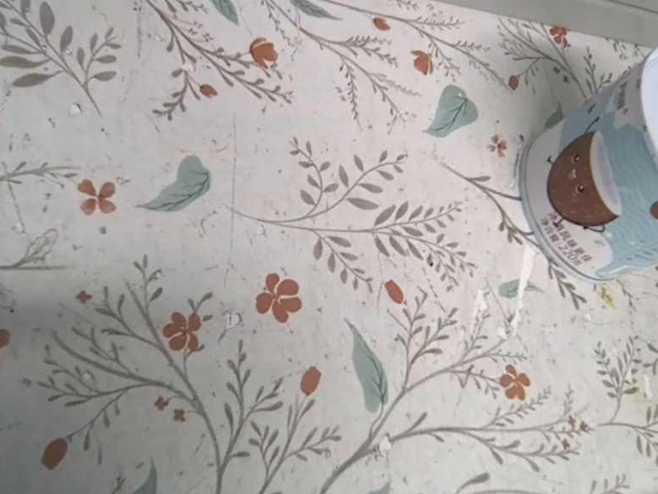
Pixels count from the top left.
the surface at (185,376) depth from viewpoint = 179 mm
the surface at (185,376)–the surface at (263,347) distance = 28 mm
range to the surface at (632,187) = 224 mm
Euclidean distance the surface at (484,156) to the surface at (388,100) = 51 mm
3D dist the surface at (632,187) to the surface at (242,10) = 163 mm
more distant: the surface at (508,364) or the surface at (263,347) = The surface at (508,364)
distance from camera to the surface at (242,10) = 233 mm
